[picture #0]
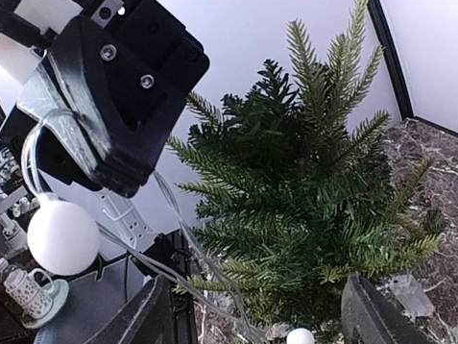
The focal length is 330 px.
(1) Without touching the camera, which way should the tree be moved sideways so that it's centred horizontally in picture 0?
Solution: left
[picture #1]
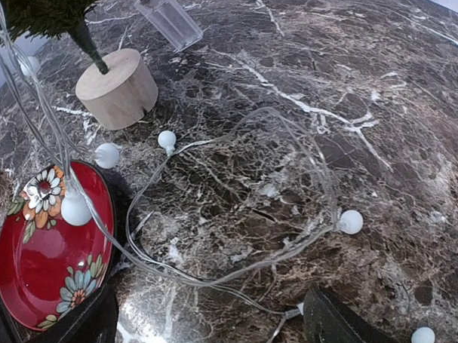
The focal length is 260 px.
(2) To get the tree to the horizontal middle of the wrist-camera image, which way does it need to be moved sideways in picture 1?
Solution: right
